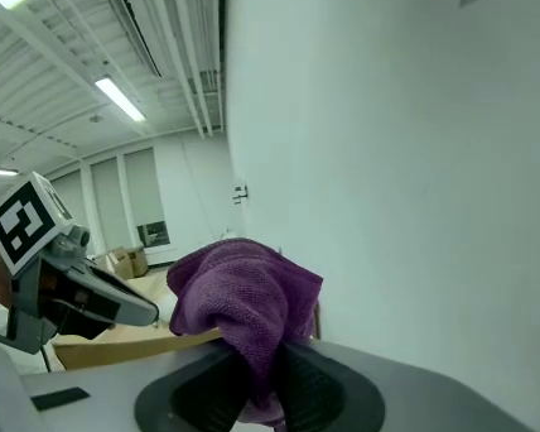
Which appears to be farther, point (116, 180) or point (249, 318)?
point (116, 180)

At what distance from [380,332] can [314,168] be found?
326 millimetres

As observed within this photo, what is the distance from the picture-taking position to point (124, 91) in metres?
1.94

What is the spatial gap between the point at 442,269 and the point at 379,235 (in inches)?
3.76

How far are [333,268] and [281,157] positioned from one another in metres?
0.39

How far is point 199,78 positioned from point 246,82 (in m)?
1.59

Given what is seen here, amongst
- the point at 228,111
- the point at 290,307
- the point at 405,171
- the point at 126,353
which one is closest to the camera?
the point at 290,307

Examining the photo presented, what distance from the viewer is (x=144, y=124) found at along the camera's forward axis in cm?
314.4

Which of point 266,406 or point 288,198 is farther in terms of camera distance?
point 288,198

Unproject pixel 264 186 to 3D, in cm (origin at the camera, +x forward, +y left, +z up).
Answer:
(97.5, 2.9, 15.2)

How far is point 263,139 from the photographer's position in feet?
2.70

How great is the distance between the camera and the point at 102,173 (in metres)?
3.41

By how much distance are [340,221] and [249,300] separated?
0.27 meters

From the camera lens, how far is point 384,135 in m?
0.20

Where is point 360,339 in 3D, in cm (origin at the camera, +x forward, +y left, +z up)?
(28.2, -16.6, -21.8)

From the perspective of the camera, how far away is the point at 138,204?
359.8 cm

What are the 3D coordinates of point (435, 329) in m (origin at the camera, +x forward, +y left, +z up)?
(0.141, -0.176, -0.113)

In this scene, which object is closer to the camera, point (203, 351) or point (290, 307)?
point (203, 351)

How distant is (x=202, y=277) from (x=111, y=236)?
472.9 cm

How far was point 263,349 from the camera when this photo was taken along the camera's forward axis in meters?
0.08

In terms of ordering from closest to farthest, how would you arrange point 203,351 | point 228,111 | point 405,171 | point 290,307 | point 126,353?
point 203,351 < point 290,307 < point 405,171 < point 126,353 < point 228,111

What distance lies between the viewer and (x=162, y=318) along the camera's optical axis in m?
0.44

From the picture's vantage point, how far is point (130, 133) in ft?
10.68
